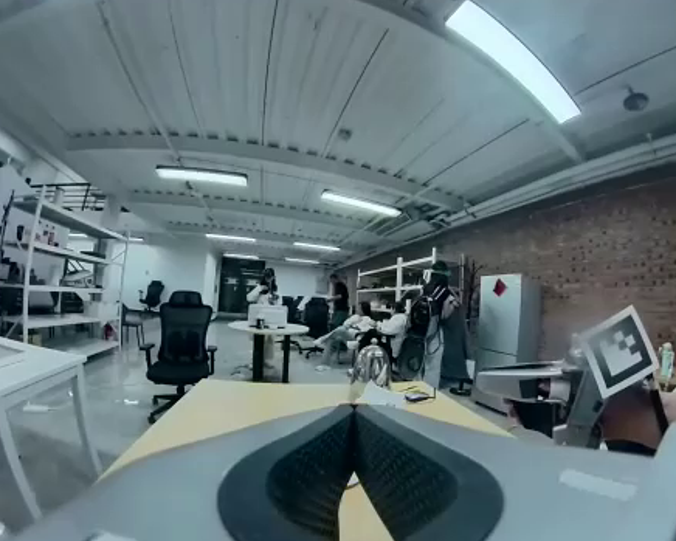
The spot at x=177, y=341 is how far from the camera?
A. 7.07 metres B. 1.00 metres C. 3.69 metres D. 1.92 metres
D
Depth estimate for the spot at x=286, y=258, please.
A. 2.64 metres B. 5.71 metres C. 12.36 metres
B
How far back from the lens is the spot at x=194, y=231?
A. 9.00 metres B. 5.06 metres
B
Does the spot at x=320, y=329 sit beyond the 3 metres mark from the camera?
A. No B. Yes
B
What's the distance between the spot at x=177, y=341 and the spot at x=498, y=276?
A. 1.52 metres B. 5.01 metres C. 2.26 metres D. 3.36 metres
D
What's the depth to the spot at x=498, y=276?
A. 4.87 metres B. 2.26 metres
B
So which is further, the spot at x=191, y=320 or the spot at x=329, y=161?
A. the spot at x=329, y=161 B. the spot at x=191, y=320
A
